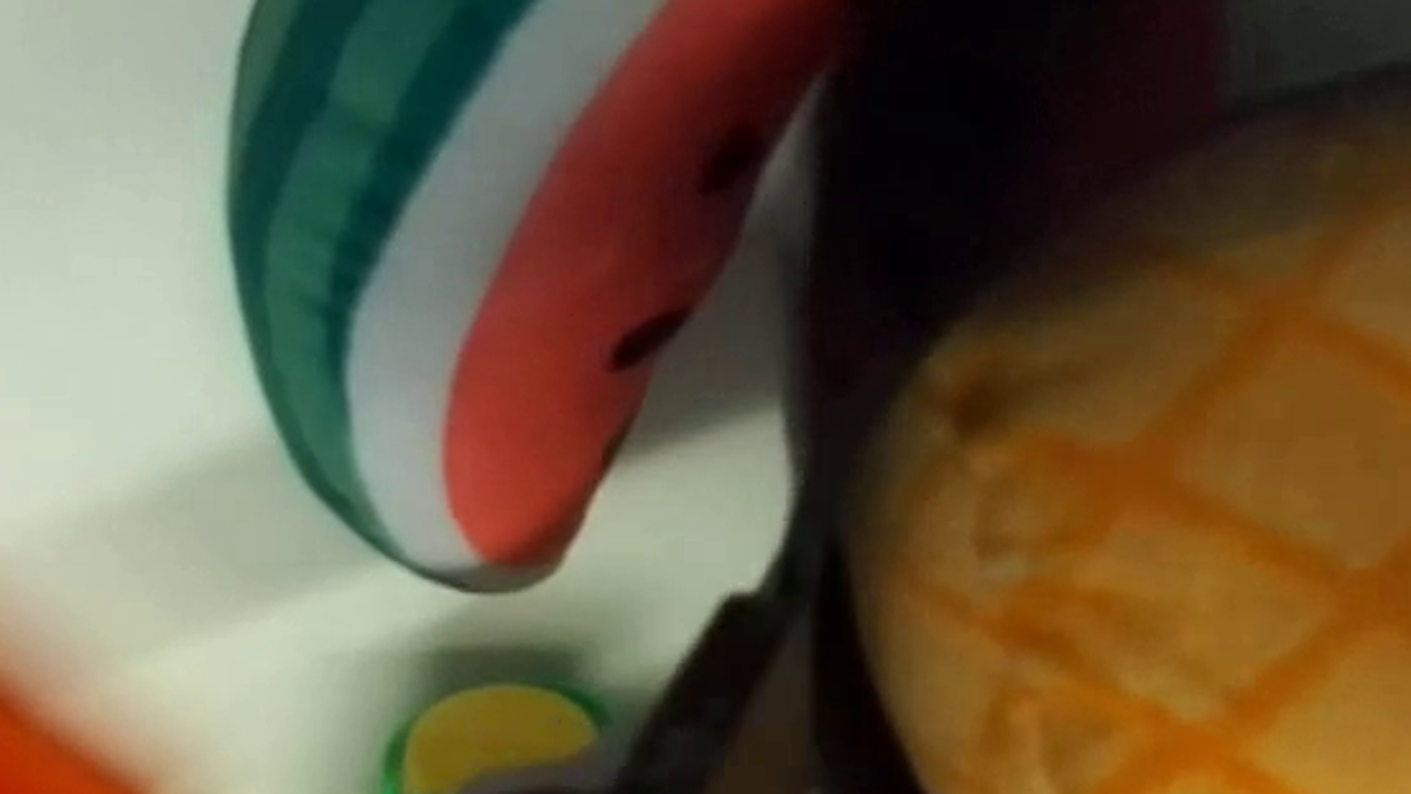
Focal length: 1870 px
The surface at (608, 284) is 0.05 m above the table.
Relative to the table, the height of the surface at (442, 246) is 0.05 m.
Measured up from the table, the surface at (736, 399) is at 0.00 m.
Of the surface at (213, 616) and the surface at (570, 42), the surface at (213, 616) is lower.
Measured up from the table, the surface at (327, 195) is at 0.05 m.
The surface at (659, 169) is 0.05 m above the table.
